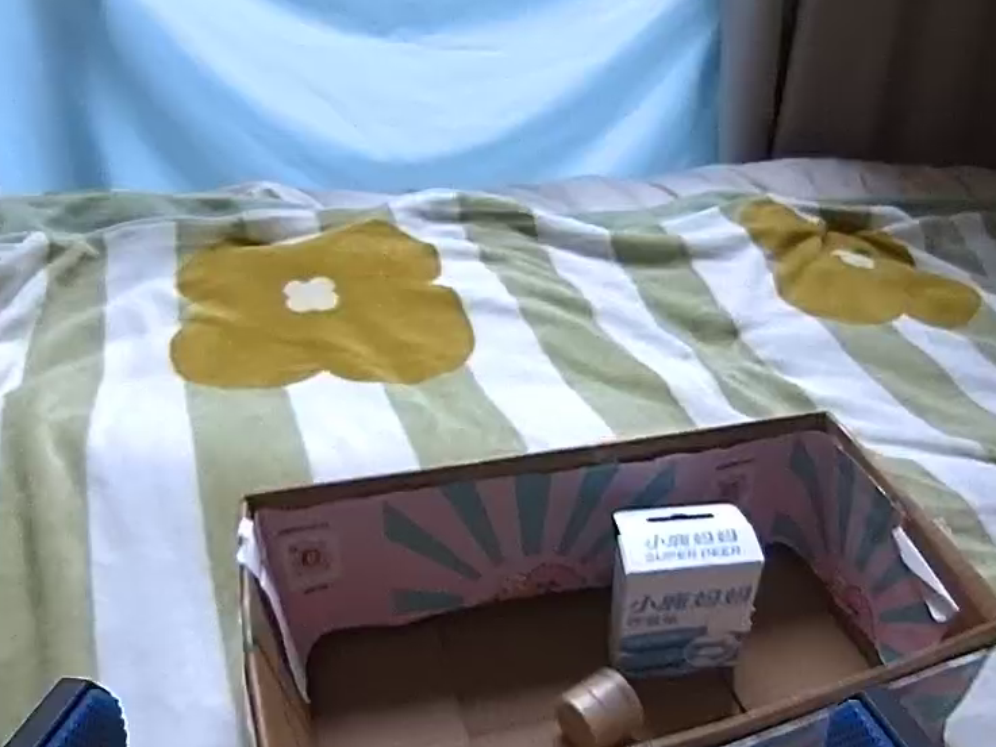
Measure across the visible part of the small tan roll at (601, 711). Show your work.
True span ≈ 3.9 cm
Endpoints: (561, 732), (636, 694)
Span in the image = √((636 − 561)² + (732 − 694)²) = 84 px
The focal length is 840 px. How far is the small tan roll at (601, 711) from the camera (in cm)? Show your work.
Depth = focal length × true span / span in the image = 840 × 3.9 / 84 = 39.0 cm
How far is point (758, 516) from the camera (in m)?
0.461
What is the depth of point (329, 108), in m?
1.051
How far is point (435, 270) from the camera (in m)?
0.735
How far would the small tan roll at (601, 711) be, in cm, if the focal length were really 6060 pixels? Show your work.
Depth = focal length × true span / span in the image = 6060 × 3.9 / 84 = 281.4 cm
